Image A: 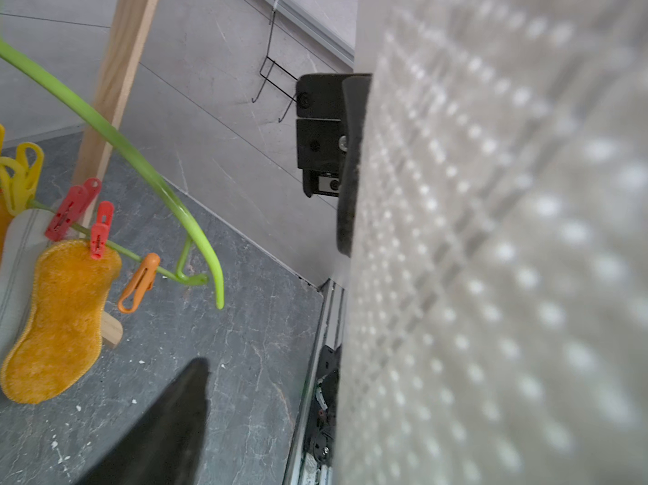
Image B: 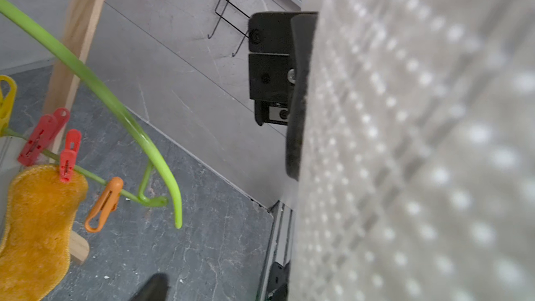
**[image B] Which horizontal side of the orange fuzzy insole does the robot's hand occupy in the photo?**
Right.

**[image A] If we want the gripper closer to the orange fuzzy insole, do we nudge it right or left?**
Left.

